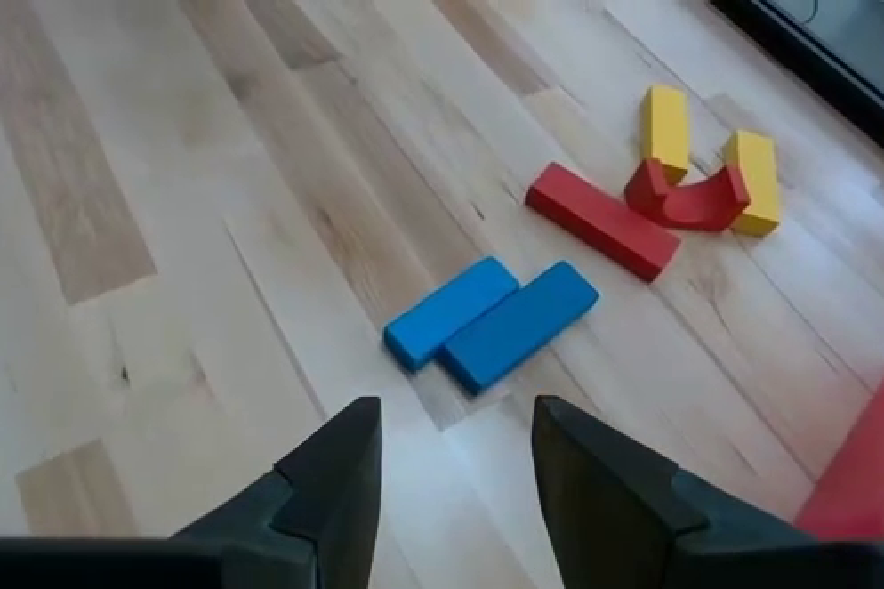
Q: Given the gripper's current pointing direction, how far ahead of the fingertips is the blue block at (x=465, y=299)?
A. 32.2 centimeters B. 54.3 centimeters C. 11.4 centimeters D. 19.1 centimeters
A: D
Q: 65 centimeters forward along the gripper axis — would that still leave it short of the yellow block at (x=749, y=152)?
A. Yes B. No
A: B
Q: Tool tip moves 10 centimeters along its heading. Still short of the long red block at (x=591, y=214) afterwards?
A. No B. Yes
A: B
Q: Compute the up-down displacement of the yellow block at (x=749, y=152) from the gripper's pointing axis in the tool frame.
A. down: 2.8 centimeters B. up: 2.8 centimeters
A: B
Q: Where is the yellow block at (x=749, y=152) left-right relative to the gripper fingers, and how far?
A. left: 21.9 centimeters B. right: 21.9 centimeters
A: B
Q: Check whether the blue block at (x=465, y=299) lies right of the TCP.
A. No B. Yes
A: B
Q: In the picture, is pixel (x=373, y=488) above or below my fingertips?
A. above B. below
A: B
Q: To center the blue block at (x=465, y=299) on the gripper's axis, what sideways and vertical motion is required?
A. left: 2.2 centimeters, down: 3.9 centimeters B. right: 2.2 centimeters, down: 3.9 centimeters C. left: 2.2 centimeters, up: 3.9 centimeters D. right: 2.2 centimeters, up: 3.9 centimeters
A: B
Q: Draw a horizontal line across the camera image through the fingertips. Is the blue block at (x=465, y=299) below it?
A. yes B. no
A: B
